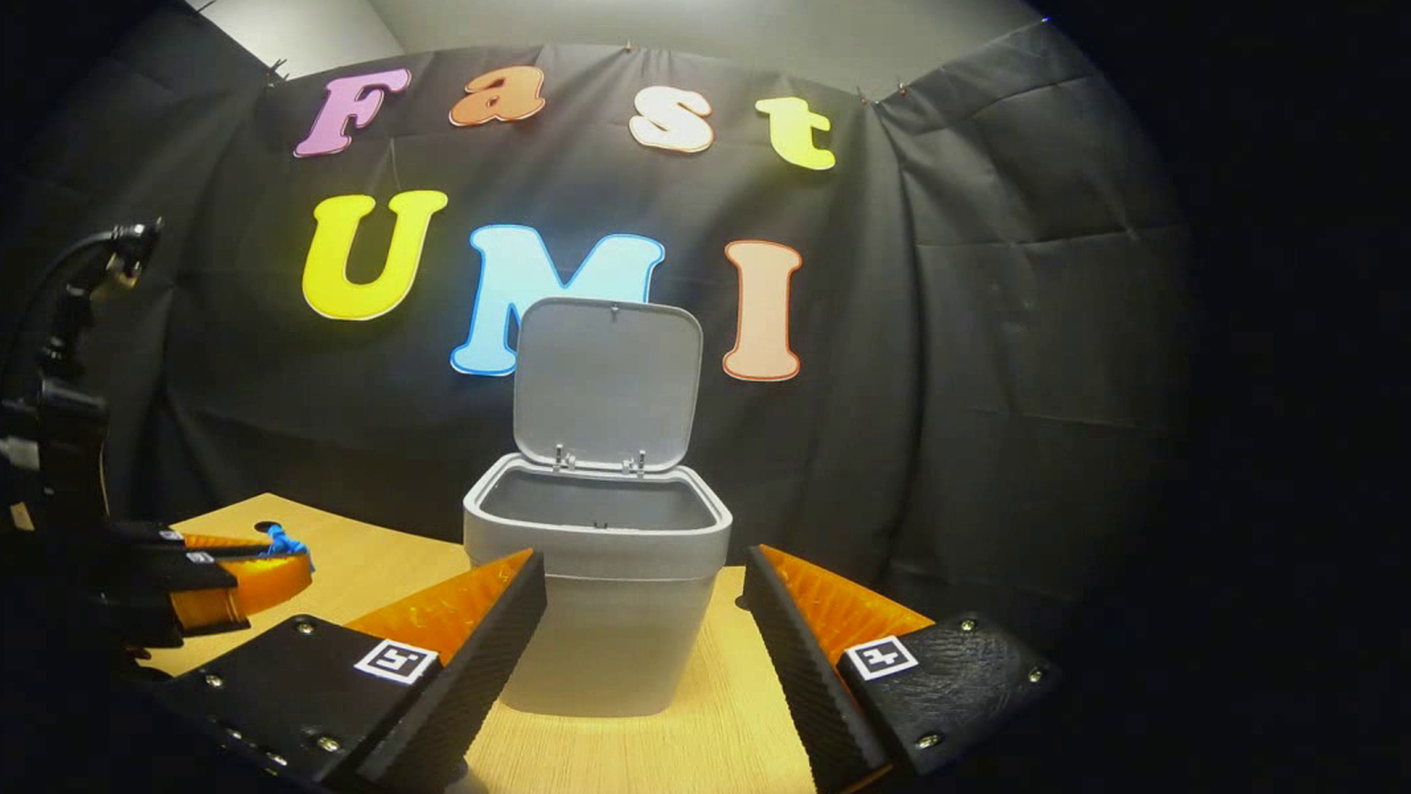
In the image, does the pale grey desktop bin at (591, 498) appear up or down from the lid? Down.
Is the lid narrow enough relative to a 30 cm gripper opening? Yes.
